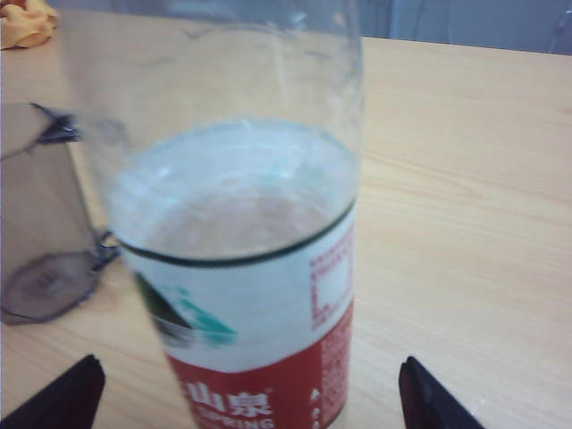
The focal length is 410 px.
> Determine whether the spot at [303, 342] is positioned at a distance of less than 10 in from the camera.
Yes
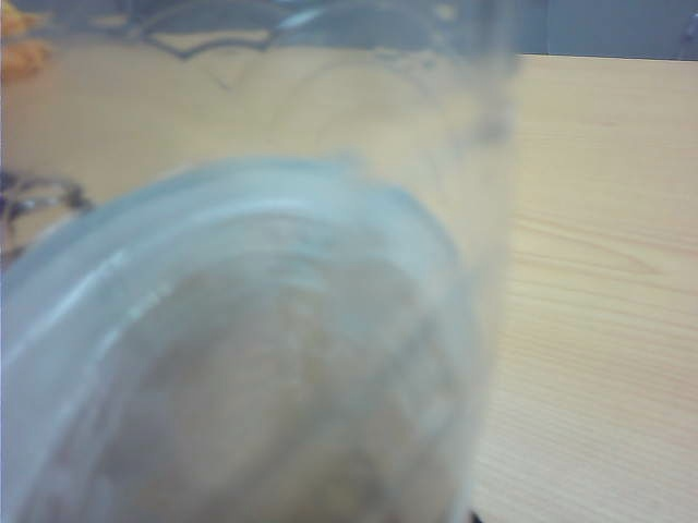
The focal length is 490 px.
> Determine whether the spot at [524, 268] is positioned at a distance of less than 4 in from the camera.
No
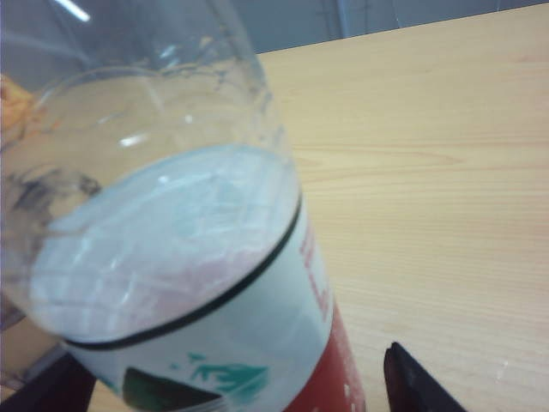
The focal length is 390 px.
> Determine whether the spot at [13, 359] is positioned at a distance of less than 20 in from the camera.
Yes
